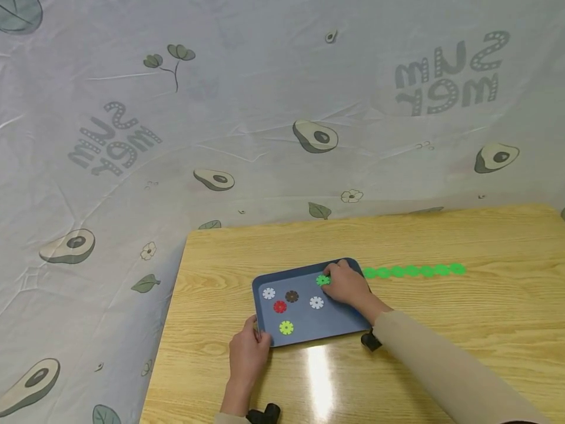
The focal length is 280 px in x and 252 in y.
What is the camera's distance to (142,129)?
54.1 centimetres

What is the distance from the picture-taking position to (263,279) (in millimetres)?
730

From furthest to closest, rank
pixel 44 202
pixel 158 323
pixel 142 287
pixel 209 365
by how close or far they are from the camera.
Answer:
pixel 158 323, pixel 142 287, pixel 209 365, pixel 44 202

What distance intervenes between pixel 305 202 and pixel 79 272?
56.0 cm

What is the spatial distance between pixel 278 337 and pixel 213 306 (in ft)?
0.610

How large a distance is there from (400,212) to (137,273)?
728 millimetres

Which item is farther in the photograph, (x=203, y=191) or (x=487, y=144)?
(x=203, y=191)

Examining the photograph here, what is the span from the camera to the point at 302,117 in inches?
22.14

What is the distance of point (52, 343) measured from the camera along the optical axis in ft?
1.630

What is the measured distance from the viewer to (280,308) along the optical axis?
677 mm

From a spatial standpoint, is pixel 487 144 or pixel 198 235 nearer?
pixel 487 144

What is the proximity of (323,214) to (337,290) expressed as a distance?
0.265 metres

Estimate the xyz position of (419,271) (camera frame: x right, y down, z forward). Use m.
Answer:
(0.319, 0.154, 0.693)

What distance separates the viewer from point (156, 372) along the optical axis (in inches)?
24.27

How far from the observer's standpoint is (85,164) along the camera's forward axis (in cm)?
49.4

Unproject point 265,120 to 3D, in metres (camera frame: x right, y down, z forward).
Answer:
(-0.035, -0.207, 0.569)

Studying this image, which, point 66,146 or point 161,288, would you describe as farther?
point 161,288

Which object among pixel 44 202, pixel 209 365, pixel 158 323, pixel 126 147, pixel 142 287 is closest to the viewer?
pixel 44 202

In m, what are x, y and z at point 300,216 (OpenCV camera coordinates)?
(0.051, 0.016, 0.819)

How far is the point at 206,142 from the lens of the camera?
603 millimetres

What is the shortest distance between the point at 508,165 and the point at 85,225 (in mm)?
898

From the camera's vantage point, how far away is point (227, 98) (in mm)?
525

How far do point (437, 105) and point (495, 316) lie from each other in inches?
18.71
